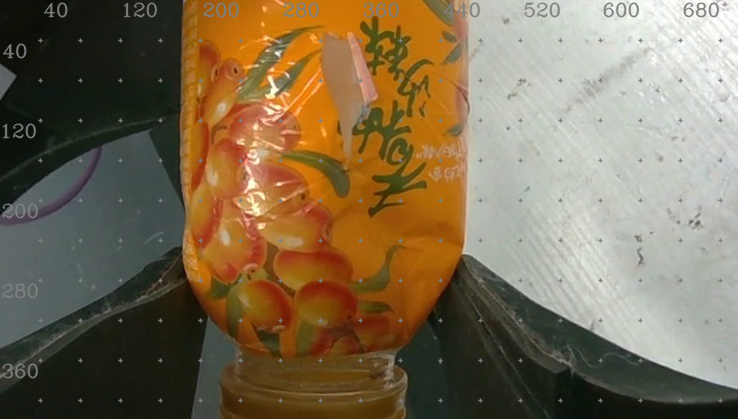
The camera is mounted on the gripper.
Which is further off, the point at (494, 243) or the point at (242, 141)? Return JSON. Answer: {"result": "point at (494, 243)"}
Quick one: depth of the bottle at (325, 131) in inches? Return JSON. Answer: {"result_in": 4.0}
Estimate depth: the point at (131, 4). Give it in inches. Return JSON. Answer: {"result_in": 6.9}
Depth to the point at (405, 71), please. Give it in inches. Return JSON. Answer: {"result_in": 4.2}
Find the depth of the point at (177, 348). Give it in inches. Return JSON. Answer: {"result_in": 4.4}
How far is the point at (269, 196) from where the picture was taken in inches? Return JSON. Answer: {"result_in": 4.0}
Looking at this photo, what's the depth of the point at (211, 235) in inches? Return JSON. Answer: {"result_in": 4.3}
